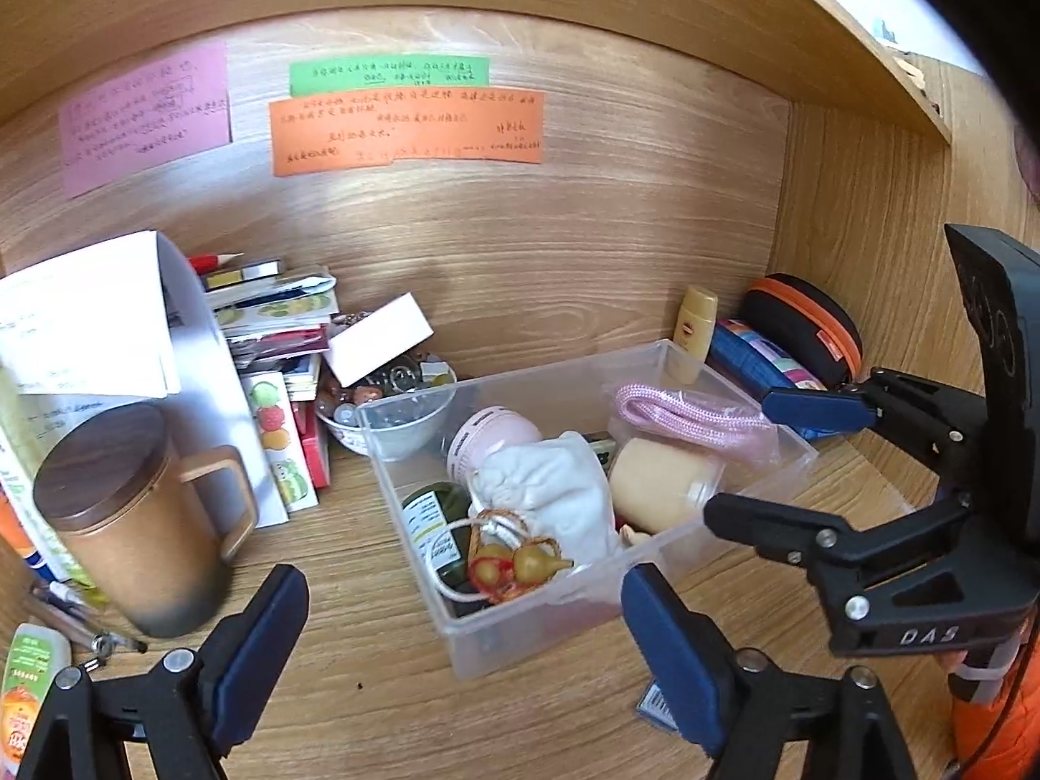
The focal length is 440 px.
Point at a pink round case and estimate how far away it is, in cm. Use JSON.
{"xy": [488, 431], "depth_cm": 26.2}
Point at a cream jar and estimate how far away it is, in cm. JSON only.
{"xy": [659, 481], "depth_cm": 24.0}
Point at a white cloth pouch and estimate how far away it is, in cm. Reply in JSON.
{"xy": [551, 481], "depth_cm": 20.7}
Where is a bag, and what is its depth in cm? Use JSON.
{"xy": [688, 418], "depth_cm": 23.7}
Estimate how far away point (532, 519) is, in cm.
20.1
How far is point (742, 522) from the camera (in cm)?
12.7
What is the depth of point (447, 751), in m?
0.175
